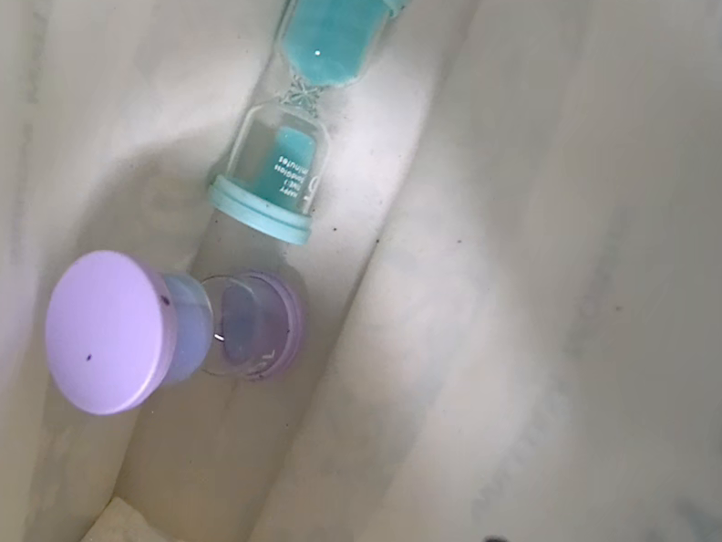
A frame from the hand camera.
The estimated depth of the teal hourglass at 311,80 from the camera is 239 millimeters.
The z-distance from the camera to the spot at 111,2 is 142 millimeters.
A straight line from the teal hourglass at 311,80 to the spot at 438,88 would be 50 millimeters long.
